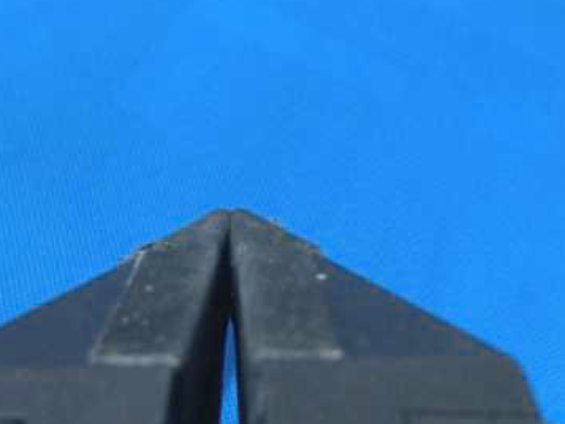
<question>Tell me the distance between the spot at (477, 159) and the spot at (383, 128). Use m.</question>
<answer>0.029 m</answer>
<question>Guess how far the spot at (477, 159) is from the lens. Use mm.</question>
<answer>311 mm</answer>
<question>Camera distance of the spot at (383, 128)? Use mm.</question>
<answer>313 mm</answer>
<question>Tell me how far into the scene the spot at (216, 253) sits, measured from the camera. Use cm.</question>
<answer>13.8 cm</answer>
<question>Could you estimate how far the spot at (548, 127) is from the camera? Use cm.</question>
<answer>32.8 cm</answer>
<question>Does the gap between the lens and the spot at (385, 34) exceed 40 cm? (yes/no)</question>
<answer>no</answer>
